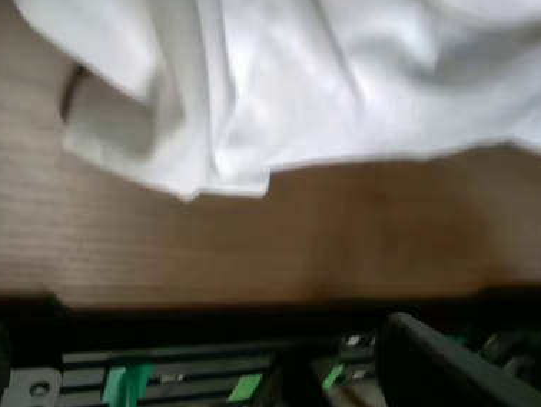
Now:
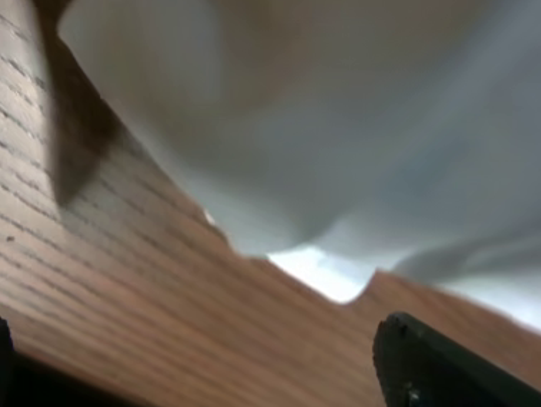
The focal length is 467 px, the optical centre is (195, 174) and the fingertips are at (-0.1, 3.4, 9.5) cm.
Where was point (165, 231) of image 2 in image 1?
[155, 205]
